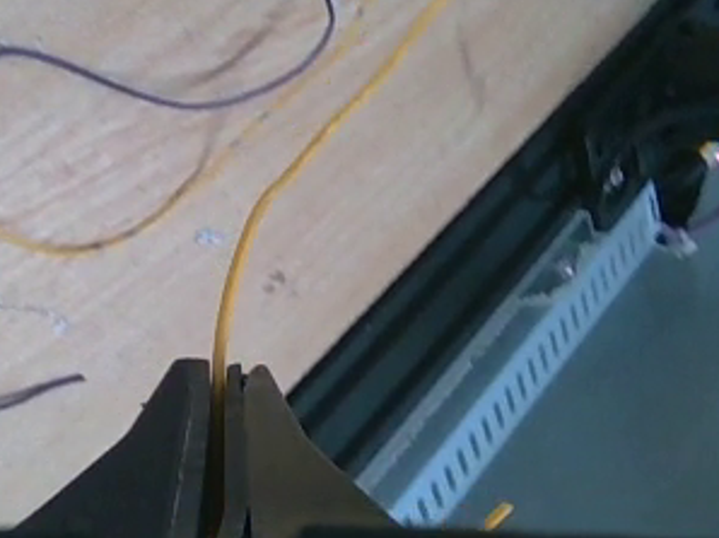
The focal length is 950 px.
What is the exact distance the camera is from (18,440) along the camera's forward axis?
0.278 metres

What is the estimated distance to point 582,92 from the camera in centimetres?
49.7

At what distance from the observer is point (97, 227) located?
286 millimetres

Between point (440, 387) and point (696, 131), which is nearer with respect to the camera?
point (440, 387)

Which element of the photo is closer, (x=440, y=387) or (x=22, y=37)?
(x=22, y=37)

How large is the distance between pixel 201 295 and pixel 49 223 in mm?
68

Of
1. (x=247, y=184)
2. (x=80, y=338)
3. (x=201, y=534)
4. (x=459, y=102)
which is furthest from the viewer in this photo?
(x=459, y=102)

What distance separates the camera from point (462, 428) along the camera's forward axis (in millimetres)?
462

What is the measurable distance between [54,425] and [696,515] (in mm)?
587

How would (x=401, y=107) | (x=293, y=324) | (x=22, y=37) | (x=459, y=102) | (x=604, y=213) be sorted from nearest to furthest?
(x=22, y=37), (x=293, y=324), (x=401, y=107), (x=459, y=102), (x=604, y=213)

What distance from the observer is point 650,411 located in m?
0.637

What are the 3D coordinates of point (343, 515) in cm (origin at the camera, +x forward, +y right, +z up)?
(8.4, -0.2, -2.2)

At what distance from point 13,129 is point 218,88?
0.256 ft

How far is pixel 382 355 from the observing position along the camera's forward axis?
1.341 feet

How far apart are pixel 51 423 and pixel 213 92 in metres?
0.120

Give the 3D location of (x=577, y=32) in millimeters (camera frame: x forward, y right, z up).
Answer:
(485, 105, 116)

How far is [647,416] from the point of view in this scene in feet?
2.084

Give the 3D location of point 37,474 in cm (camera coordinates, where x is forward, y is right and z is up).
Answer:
(28.5, -10.1, -6.4)

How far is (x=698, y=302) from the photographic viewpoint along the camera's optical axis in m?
0.660

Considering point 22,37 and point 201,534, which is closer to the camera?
point 201,534

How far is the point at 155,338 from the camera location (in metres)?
0.313

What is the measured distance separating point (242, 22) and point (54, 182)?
89 mm

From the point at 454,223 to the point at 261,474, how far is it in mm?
347
